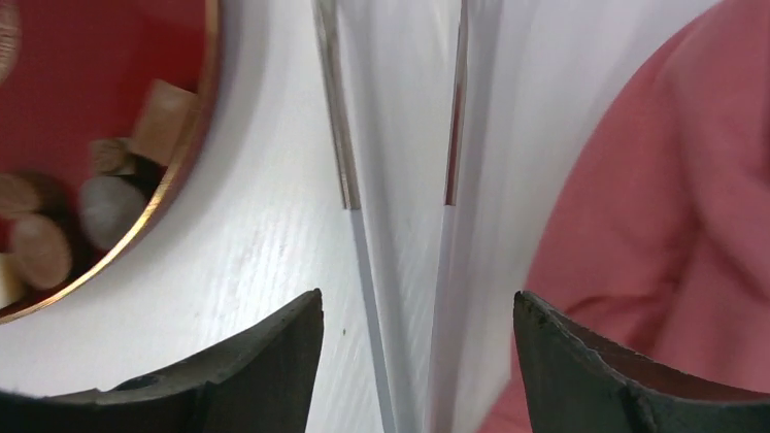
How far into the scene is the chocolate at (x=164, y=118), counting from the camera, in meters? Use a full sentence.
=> Relative to the camera, the chocolate at (x=164, y=118) sits at a depth of 0.202m.
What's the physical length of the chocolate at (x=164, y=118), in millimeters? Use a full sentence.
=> Tip to tip, the chocolate at (x=164, y=118) measures about 35mm.
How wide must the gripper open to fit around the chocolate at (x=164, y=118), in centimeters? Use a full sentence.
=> The chocolate at (x=164, y=118) measures 2.2cm across.
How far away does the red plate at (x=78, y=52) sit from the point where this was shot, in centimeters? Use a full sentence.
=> The depth of the red plate at (x=78, y=52) is 21.8cm.
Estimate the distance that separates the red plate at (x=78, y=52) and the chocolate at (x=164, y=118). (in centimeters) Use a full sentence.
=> As the crow flies, the red plate at (x=78, y=52) to the chocolate at (x=164, y=118) is 6.6cm.
